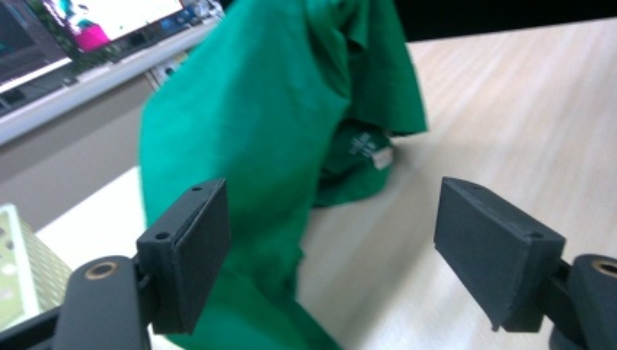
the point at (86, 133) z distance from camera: 53.9 inches
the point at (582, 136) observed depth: 8.6 inches
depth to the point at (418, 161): 10.2 inches
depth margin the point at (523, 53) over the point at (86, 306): 11.4 inches
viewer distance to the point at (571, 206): 7.1 inches
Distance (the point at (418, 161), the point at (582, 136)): 4.3 inches
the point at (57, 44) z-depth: 60.5 inches
